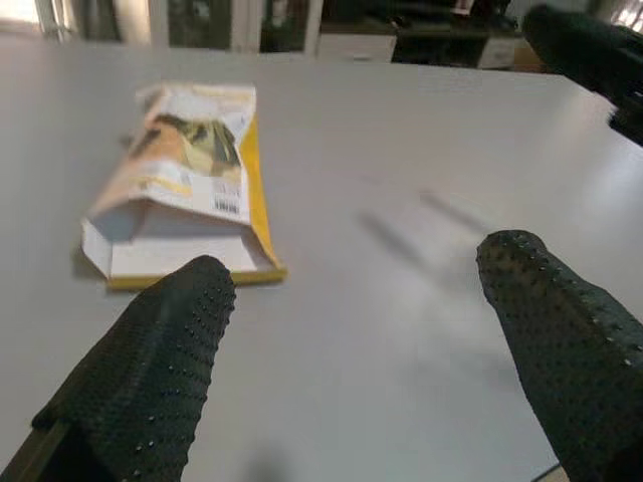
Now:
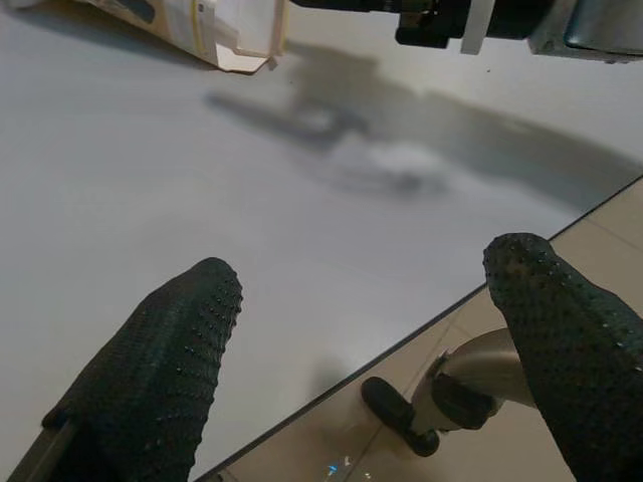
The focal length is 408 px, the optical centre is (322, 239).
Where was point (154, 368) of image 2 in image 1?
on the gripper
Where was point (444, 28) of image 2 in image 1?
moved
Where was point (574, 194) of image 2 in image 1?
hidden
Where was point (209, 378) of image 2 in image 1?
on the gripper
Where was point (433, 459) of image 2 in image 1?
out of view
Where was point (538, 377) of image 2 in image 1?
on the gripper
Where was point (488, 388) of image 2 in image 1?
out of view
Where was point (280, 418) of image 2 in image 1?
out of view
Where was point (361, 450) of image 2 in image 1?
out of view
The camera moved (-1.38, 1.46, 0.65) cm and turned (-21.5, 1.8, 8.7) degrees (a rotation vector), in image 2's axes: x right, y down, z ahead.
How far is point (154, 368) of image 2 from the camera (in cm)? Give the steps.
Match in image 1: it moves with the camera, so can't triangulate
Depth by eye ≈ 6.1 cm
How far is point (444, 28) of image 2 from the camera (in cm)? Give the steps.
Match in image 1: it moved, so can't triangulate
Depth by eye ≈ 21.0 cm
